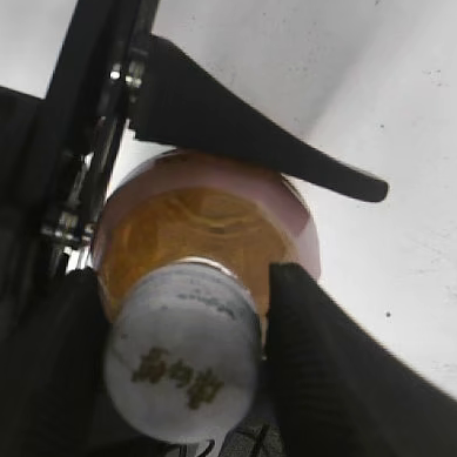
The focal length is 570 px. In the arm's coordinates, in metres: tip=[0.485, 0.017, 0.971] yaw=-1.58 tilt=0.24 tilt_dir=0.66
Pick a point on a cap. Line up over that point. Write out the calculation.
Cap: at (183, 367)
Going straight down, the gripper lands at: (184, 310)
Error right in the image: about 0.002 m
Error up in the image: about -0.002 m
Image right, in the arm's axes = (cos(yaw), sin(yaw)) = (cos(-1.58), sin(-1.58)) = (-0.009, -1.000)
Image up, in the arm's axes = (-sin(yaw), cos(yaw)) = (1.000, -0.009)
Move = error right * image right + error up * image up = 0.002 * (-0.009, -1.000) + (-0.002) * (1.000, -0.009) = (-0.002, -0.002) m
Goal = tip + move = (0.485, 0.017) + (-0.002, -0.002) = (0.483, 0.015) m
Length of the move = sqrt((-0.002)^2 + (-0.002)^2) = 0.003 m
Lined up before the move (within 0.02 m)? 0.003 < 0.02, so yes
